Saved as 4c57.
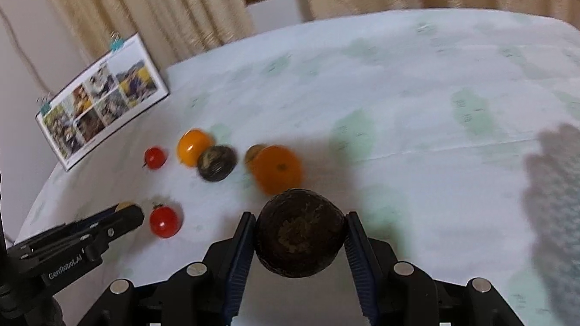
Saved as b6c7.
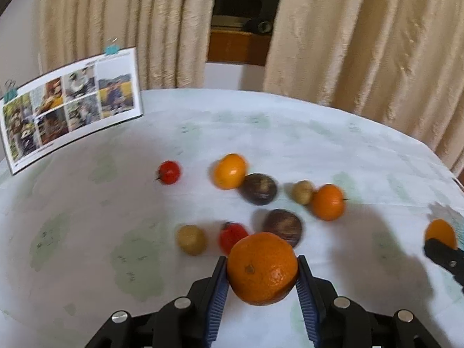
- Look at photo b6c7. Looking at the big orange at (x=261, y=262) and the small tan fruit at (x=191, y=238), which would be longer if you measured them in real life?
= big orange
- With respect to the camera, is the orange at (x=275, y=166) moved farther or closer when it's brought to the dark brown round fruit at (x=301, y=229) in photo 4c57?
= closer
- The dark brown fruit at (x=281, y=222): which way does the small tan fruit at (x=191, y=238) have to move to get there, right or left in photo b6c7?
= right
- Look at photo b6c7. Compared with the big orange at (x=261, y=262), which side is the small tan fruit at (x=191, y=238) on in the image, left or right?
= left
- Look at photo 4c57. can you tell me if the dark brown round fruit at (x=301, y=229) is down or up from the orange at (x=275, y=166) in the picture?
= down
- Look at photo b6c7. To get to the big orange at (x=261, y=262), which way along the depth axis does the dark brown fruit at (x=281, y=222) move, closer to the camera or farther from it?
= closer
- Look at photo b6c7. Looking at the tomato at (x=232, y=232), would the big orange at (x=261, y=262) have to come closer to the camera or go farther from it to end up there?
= farther
